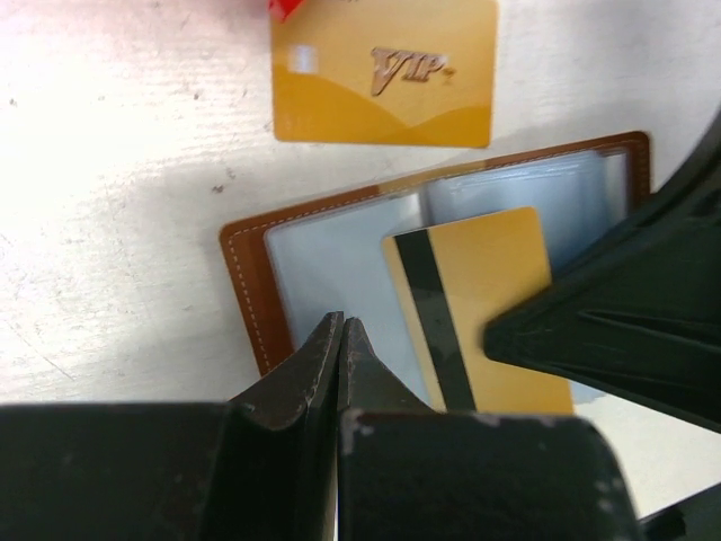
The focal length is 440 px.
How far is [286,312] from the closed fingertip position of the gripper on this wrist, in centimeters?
2.3

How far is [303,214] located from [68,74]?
7.8cm

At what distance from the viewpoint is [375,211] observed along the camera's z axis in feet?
0.525

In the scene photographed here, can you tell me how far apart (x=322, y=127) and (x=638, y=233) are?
0.344 feet

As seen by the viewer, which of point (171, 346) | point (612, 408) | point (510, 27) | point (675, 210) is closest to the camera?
point (675, 210)

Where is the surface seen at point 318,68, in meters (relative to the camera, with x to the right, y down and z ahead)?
(-0.013, -0.069, 0.147)

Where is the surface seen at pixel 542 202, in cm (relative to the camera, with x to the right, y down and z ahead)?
(7.1, -2.8, 17.1)

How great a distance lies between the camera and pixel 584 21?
17.9 centimetres

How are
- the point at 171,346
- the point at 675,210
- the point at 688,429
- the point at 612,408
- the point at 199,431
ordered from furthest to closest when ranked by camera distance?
the point at 688,429, the point at 612,408, the point at 171,346, the point at 675,210, the point at 199,431

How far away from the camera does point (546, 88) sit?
0.589 feet

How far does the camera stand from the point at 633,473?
0.822ft

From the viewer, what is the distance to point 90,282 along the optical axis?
136 mm

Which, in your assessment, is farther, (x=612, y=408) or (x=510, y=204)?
(x=612, y=408)

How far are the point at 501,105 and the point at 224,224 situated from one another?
11.6 cm

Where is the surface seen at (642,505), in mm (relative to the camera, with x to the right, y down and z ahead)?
(169, 137, 260)

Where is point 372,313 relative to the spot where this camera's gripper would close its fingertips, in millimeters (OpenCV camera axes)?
(10, -3, 18)

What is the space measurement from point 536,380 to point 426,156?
9.2 cm

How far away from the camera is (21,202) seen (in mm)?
125

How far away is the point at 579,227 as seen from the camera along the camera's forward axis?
0.572 ft

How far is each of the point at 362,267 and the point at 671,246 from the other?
0.095 meters

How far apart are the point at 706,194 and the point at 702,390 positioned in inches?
2.28

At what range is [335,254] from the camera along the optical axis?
0.159 m

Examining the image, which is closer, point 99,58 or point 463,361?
point 99,58

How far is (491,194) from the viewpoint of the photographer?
0.550 feet

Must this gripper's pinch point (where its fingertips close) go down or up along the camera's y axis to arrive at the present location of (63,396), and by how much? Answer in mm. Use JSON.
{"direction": "down", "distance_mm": 21}

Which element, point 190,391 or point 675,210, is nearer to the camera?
point 675,210

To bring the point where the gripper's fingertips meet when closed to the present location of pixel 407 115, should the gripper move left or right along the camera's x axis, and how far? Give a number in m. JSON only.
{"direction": "right", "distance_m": 0.023}
